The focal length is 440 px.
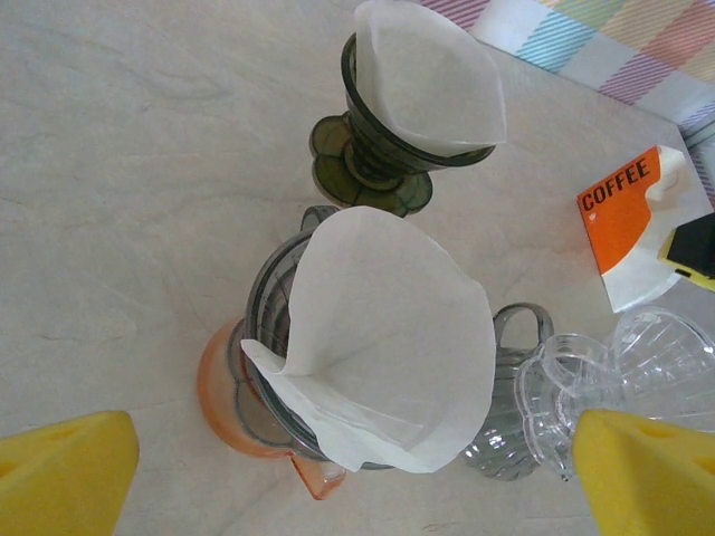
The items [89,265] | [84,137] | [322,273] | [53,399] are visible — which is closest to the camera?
[322,273]

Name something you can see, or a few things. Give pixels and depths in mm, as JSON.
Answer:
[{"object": "green dripper", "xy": [368, 179], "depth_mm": 305}]

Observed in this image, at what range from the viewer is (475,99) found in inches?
10.06

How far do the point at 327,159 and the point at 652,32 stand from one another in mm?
632

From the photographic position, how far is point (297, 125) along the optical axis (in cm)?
43.5

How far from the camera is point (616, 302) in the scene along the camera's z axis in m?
0.517

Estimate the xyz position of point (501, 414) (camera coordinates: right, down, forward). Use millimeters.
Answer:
(106, 103, 309)

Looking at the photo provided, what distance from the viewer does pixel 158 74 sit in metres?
0.394

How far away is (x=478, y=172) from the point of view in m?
0.517

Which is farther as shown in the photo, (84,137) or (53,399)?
(84,137)

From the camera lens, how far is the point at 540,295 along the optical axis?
0.474 metres

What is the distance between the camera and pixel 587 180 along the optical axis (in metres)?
0.603

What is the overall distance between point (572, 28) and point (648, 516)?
0.732 meters

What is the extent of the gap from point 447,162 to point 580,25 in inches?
21.88

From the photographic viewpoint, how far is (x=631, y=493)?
0.075m

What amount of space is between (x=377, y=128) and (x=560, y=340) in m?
0.153

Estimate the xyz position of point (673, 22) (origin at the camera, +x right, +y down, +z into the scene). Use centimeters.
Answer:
(46.4, -35.5, 62.6)

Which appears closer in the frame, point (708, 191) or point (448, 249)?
point (448, 249)
